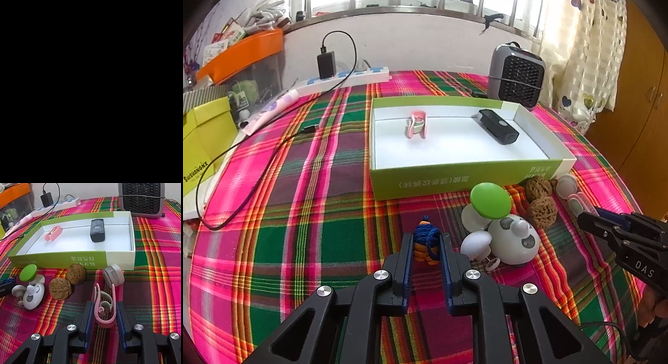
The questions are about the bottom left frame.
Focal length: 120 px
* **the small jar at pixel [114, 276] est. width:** 2.3 centimetres
